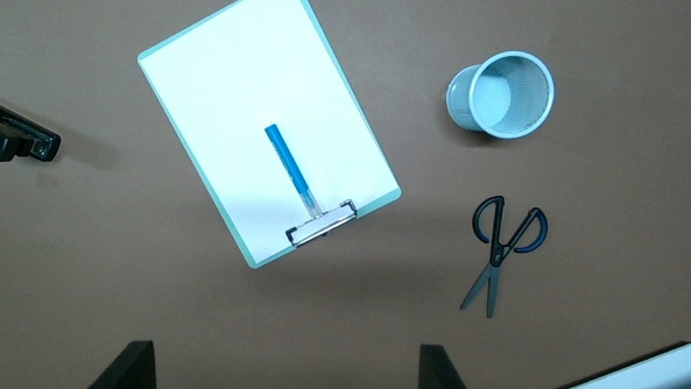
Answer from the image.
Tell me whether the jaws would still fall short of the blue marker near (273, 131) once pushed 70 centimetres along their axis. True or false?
False
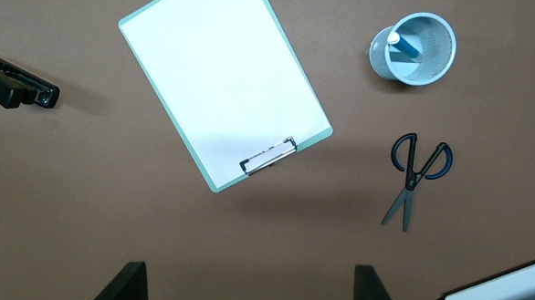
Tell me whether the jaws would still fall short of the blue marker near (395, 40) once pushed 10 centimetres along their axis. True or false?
True
